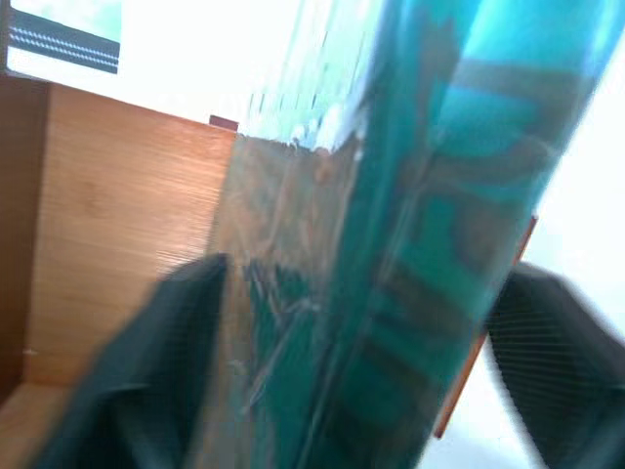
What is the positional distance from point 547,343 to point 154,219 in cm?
19.3

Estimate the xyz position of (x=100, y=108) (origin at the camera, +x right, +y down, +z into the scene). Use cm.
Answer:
(-10.4, -6.2, 18.6)

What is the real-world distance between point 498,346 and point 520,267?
0.71 inches

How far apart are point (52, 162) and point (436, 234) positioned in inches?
7.90

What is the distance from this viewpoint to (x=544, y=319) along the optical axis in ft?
0.24

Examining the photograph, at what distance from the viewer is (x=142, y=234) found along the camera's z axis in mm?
212

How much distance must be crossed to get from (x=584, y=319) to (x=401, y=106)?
5.3 cm

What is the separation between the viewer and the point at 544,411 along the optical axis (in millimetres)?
71

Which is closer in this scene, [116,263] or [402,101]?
[402,101]

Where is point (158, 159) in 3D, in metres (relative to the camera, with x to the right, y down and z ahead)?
(-0.080, -0.040, 0.200)

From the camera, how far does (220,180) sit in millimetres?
213

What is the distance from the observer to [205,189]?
21.2 centimetres

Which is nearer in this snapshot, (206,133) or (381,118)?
(381,118)

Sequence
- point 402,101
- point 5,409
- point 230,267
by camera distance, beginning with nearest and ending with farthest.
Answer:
point 402,101, point 230,267, point 5,409

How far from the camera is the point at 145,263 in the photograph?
21.7 centimetres

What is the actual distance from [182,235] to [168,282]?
0.15 metres

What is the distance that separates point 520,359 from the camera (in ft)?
0.26

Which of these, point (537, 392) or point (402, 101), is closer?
point (402, 101)

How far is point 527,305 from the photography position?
0.255ft

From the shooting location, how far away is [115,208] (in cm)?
20.4

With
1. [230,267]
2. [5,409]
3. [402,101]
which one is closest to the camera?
[402,101]

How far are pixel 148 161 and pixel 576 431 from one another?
7.88 inches

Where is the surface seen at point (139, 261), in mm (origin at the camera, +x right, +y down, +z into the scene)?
(-98, 14, 216)
